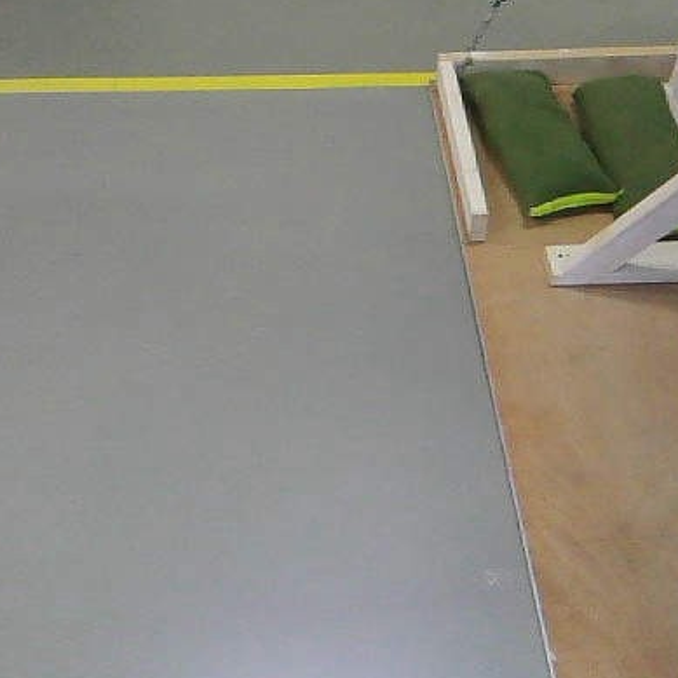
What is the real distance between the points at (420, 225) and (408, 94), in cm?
45.5
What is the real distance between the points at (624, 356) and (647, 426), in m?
0.149
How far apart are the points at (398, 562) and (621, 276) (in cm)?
72.3
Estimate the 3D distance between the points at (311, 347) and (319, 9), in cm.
123.0
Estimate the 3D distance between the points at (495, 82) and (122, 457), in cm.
117.4
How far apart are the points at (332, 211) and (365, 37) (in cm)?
71.6
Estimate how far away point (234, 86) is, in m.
2.089
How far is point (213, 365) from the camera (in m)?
1.571
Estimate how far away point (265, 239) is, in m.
1.777
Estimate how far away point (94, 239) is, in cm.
178.7
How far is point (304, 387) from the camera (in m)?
1.540
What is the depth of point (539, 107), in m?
1.898
